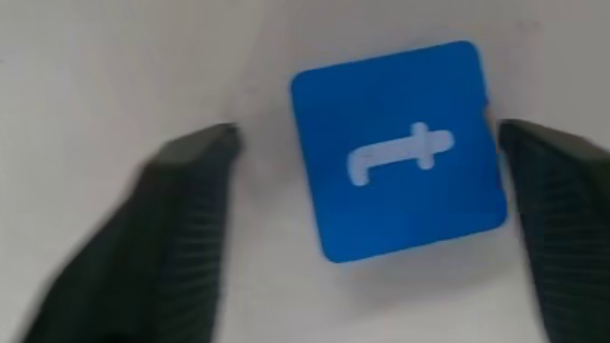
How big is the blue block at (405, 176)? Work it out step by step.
Physical size: about 3.2 cm
Edge pixels: (381, 57), (419, 245)
Size in pixels = sqrt((419 - 381)^2 + (245 - 57)^2) = 192 px
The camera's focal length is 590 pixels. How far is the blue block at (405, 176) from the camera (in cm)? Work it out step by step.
Depth = focal length * physical size / size in pixels = 590 * 3.2 / 192 = 9.8 cm
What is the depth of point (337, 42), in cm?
11.2
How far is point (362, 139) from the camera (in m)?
0.100
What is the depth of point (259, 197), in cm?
10.9
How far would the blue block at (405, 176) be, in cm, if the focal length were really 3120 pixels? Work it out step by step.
Depth = focal length * physical size / size in pixels = 3120 * 3.2 / 192 = 52.0 cm
